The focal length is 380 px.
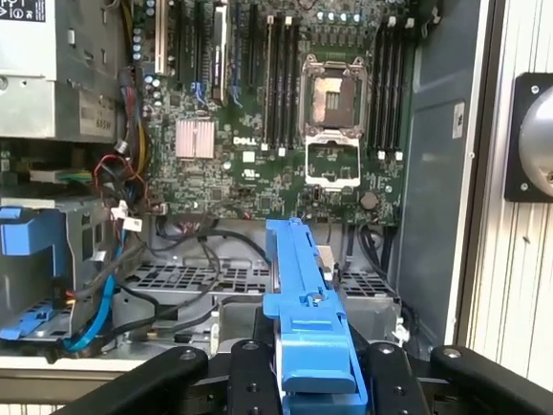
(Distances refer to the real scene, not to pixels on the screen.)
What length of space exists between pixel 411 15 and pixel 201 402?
1.502 ft

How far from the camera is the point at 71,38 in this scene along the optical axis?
0.306 meters

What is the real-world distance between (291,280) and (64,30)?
0.939 feet

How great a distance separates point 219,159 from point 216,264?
132 mm

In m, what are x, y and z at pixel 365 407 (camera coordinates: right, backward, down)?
(0.022, -0.094, 0.050)

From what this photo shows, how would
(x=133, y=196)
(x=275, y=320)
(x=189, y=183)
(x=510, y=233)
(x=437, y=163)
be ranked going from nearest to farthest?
(x=275, y=320), (x=437, y=163), (x=133, y=196), (x=189, y=183), (x=510, y=233)

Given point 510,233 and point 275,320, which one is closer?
point 275,320

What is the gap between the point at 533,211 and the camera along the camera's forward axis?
0.503m

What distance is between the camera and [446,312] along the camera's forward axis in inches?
12.99

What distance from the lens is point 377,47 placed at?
43.7cm

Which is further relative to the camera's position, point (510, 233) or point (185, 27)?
point (510, 233)

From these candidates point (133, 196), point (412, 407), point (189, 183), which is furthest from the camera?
point (189, 183)

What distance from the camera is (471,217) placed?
319 mm

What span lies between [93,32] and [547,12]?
524 mm

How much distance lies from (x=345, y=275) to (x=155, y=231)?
24.3 centimetres

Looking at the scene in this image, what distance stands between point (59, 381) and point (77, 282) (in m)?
0.083

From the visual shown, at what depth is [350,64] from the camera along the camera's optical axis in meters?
0.438

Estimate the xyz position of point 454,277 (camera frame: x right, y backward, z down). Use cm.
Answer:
(15.2, -32.5, 6.0)

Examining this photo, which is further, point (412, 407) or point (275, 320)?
point (275, 320)

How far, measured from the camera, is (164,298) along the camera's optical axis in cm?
38.6

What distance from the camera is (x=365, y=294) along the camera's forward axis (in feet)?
1.326

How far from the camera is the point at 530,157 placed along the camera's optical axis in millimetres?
469

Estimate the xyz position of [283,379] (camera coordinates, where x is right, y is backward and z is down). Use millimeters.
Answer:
(2, -97, 44)
